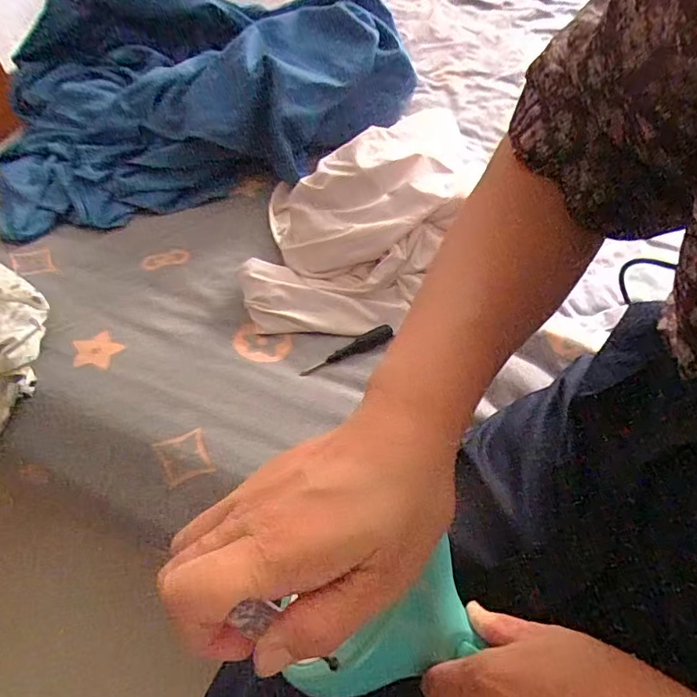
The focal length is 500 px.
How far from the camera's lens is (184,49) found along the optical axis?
78.0cm

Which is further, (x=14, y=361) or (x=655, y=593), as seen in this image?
(x=14, y=361)

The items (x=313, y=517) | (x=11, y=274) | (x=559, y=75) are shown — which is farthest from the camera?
(x=11, y=274)

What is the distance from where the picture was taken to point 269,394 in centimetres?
48.5

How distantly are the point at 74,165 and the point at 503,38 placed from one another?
30.02 inches

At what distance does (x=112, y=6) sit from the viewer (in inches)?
29.10

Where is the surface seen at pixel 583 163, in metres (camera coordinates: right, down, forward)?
(0.112, -0.088, 0.239)

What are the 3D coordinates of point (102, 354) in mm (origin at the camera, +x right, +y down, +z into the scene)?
(-248, 7, 505)

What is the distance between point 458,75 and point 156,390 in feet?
2.339

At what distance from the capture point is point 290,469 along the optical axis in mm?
210

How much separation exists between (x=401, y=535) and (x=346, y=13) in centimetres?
66.3

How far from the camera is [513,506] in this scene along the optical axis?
325 millimetres

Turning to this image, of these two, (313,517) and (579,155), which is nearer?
(313,517)

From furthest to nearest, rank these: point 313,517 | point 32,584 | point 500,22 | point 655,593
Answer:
point 500,22
point 32,584
point 655,593
point 313,517

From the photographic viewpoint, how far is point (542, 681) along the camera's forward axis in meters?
0.226

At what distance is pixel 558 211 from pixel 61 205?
0.602 meters

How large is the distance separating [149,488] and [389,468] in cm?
34.3

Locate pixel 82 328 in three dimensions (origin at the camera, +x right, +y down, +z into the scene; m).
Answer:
(-0.278, -0.020, 0.526)

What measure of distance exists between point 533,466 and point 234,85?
20.36 inches

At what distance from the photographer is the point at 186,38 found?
75.9 cm

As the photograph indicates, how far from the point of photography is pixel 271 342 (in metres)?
0.522

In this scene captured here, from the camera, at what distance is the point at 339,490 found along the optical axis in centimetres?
19.0

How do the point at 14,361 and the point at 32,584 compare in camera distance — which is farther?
the point at 32,584
